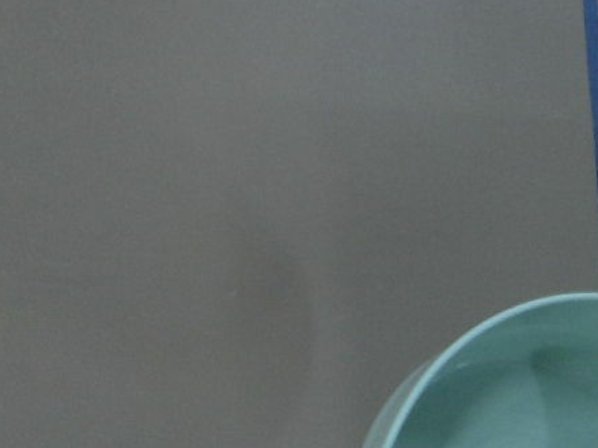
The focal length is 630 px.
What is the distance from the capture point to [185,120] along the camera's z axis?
252 mm

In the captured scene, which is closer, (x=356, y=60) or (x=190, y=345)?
(x=190, y=345)

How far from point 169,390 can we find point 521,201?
183 millimetres

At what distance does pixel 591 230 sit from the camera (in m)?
0.32

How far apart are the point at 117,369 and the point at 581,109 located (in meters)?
0.25

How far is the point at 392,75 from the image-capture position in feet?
0.93

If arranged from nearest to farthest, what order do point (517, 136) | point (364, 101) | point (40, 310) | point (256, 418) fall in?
point (40, 310) < point (256, 418) < point (364, 101) < point (517, 136)

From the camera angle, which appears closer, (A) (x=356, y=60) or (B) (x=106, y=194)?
(B) (x=106, y=194)

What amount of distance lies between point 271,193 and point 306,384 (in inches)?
3.14

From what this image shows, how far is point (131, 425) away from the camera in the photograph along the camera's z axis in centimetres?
23.8

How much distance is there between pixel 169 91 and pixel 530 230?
7.09 inches

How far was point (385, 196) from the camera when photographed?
27.8cm

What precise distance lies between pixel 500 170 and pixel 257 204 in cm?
12.1

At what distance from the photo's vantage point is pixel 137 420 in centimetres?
23.9

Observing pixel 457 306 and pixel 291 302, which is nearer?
pixel 291 302

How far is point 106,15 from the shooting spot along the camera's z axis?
0.802 feet

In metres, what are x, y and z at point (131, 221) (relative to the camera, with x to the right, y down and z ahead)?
(-0.064, -0.001, 0.243)

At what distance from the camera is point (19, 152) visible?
0.760 feet

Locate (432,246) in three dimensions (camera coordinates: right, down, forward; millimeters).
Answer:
(60, 10, 285)

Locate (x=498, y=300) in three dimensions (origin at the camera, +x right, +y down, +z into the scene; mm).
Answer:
(93, 36, 294)

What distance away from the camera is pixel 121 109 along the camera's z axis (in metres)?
0.24

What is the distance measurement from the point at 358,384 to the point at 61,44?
0.18 metres

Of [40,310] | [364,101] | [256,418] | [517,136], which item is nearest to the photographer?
[40,310]
